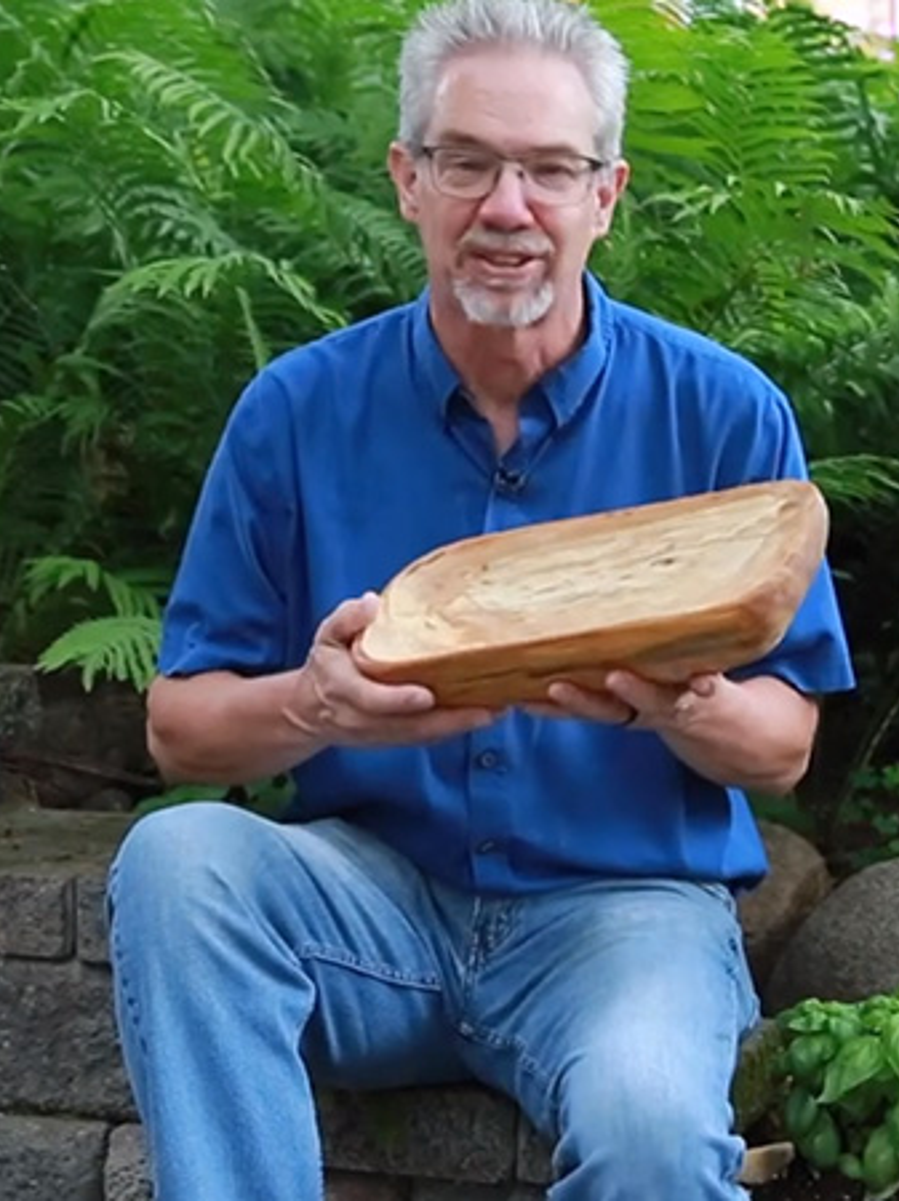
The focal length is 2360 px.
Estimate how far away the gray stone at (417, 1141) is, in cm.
270.9
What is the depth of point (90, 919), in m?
2.98
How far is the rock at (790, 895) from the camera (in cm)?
339.1
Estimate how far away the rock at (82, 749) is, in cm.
378.9
